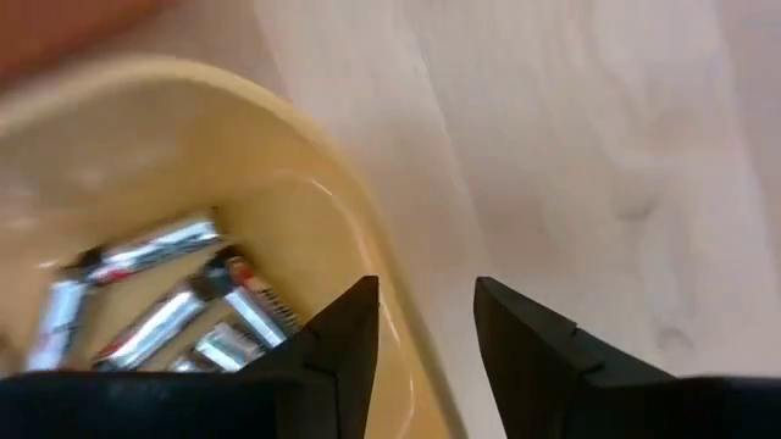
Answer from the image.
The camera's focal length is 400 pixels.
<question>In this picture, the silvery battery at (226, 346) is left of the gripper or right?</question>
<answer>That's left.</answer>
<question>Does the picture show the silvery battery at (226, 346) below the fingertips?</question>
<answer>Yes.</answer>
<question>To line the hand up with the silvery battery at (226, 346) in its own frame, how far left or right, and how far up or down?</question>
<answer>You'd move 67 mm to the left and 31 mm down.</answer>
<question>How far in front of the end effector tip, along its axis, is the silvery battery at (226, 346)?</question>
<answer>13 mm from the fingertips.</answer>
